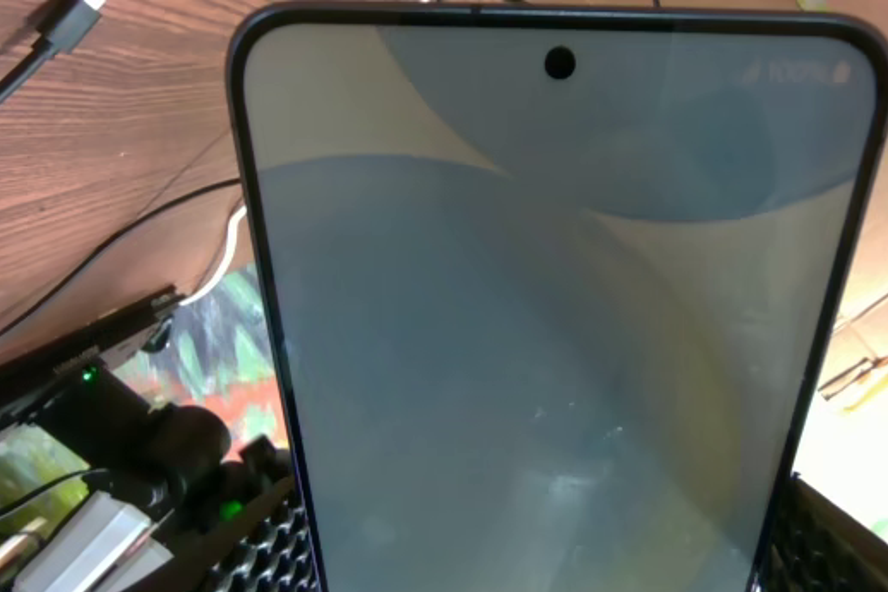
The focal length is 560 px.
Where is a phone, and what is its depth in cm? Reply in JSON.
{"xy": [558, 182], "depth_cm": 6.5}
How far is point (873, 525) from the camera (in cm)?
109.6
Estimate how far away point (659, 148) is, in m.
0.063
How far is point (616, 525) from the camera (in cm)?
8.6
